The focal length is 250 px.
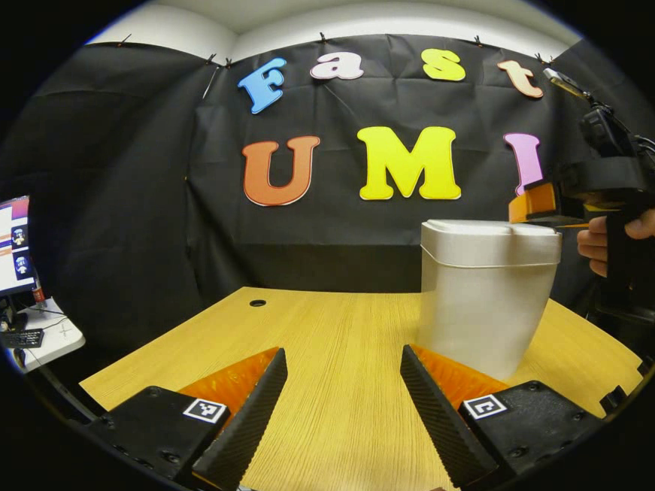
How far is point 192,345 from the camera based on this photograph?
397 millimetres

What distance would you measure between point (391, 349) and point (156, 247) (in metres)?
0.81

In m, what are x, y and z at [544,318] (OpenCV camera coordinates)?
(0.522, 0.197, 0.379)

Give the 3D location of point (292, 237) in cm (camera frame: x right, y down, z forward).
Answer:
(-11.6, -3.2, 79.9)

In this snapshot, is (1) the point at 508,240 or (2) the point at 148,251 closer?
(1) the point at 508,240

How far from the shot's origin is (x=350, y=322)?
0.51m

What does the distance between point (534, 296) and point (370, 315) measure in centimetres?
38.7

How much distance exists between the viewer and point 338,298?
676 mm

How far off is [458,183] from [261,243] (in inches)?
28.45

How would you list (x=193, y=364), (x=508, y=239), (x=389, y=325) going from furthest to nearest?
(x=389, y=325)
(x=193, y=364)
(x=508, y=239)

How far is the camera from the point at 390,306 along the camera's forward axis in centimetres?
59.1

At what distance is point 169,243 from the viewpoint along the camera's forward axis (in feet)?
2.46

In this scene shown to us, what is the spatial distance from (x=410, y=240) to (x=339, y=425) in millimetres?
648

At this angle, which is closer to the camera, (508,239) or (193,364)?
(508,239)

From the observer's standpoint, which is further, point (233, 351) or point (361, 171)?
point (361, 171)

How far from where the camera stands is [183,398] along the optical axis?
67 mm

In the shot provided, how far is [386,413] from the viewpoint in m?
0.23

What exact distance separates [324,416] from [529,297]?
1.037 feet

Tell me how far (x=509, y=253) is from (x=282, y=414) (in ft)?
1.18

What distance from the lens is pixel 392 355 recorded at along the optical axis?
0.37 meters

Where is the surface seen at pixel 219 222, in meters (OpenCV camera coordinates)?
(-0.398, -0.099, 0.819)

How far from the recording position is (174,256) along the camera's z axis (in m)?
0.77

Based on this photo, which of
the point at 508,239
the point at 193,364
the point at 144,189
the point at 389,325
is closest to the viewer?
the point at 508,239
